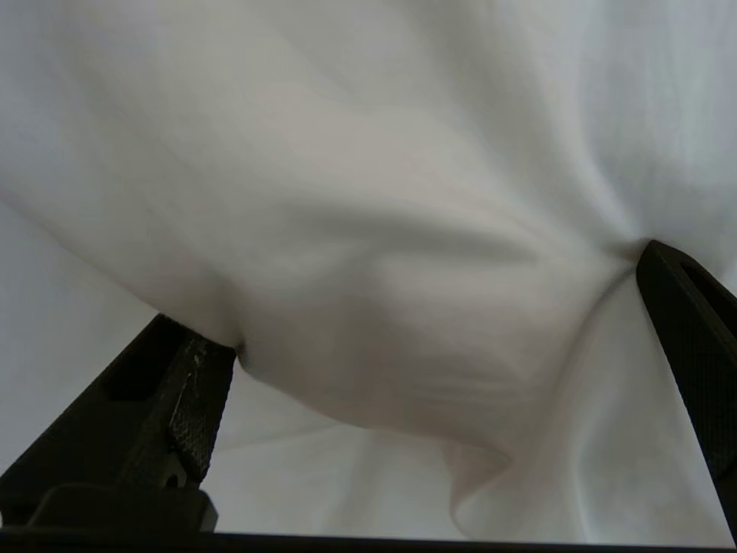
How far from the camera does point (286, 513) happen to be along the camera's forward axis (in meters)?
0.163

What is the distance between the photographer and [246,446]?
162mm

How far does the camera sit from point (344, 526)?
0.166 metres

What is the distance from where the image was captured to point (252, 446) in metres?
0.162

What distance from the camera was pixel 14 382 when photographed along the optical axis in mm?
152

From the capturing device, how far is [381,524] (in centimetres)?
16.8

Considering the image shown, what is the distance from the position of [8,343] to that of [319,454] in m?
0.098

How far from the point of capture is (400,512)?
0.557 ft

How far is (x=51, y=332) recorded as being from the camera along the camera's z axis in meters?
0.154

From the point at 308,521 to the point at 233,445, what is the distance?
3.5 cm

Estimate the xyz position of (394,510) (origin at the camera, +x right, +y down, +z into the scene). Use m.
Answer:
(0.009, 0.080, 0.169)

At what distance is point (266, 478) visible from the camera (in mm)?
162

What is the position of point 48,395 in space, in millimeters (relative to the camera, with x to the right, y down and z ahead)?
(-94, 35, 153)

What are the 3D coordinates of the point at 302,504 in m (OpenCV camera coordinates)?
(-0.022, 0.075, 0.164)

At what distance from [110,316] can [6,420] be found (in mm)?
40

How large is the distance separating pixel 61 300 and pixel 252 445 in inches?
2.85
